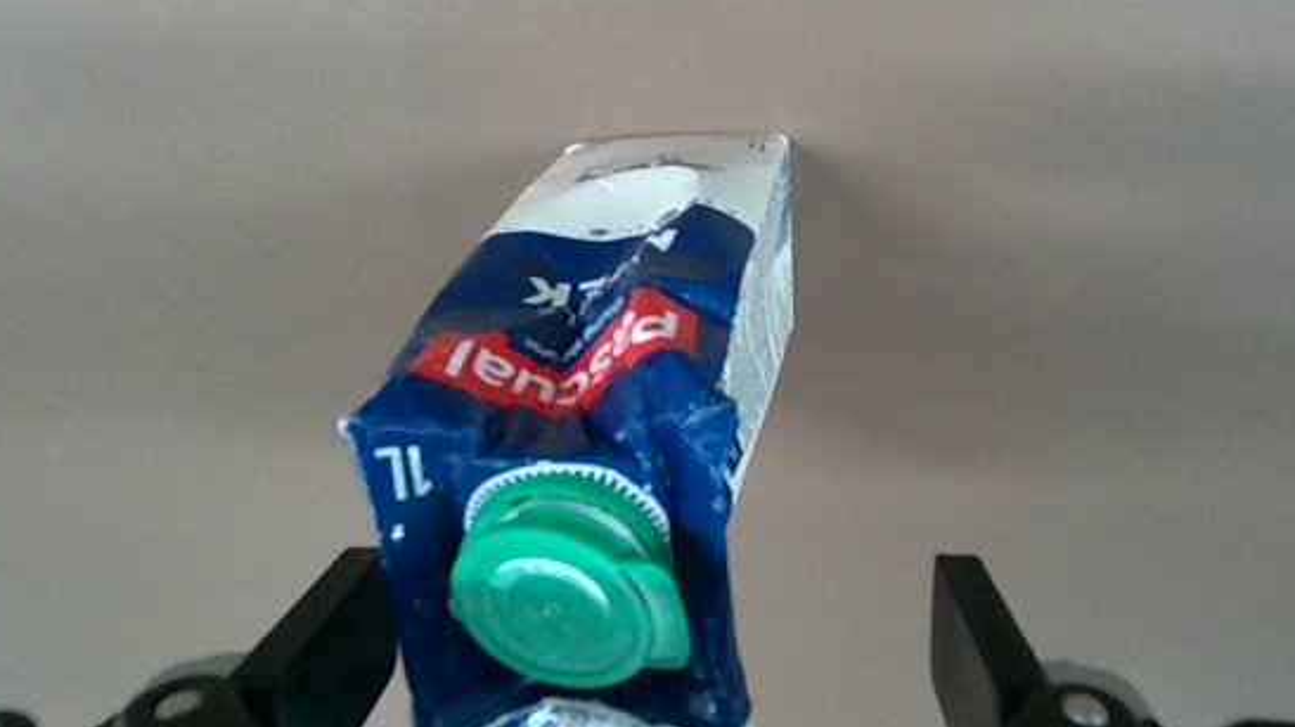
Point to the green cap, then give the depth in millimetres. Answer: [562, 607], 126mm
